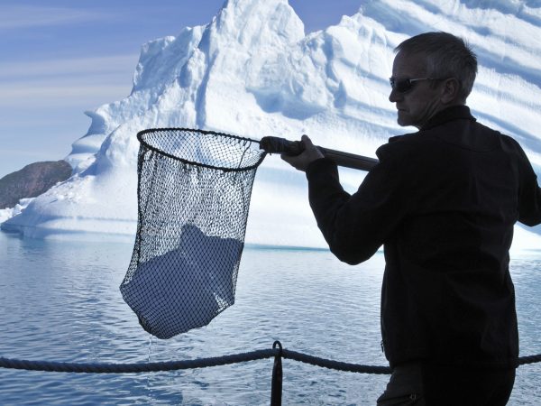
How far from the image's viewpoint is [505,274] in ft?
3.78

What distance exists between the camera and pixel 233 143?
179 centimetres

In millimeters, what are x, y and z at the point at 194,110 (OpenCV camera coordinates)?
(-2918, -3540, 26000)

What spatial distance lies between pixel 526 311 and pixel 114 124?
27183mm

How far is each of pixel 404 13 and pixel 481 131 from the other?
1130 inches

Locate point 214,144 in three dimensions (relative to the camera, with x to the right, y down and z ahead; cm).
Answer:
(-16, -17, 197)

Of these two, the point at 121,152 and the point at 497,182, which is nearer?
the point at 497,182

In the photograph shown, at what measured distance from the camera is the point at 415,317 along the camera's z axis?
3.58ft

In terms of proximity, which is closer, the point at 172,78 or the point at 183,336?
the point at 183,336

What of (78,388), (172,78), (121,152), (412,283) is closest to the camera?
(412,283)

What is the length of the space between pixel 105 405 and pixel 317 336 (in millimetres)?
4333

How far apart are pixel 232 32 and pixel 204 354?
64.0 ft

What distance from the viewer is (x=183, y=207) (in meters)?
2.05

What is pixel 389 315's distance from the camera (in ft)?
3.69

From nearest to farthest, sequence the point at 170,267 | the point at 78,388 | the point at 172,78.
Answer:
the point at 170,267
the point at 78,388
the point at 172,78

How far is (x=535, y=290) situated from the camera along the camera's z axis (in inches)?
683

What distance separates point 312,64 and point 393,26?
5.20 meters

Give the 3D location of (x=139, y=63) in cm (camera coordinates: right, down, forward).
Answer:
(-743, -789, 3844)

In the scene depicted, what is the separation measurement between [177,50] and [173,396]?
94.7 ft

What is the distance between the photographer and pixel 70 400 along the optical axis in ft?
28.1

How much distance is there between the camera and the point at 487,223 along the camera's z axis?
3.63 ft

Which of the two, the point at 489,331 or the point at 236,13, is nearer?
the point at 489,331

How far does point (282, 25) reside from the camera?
29.1 metres
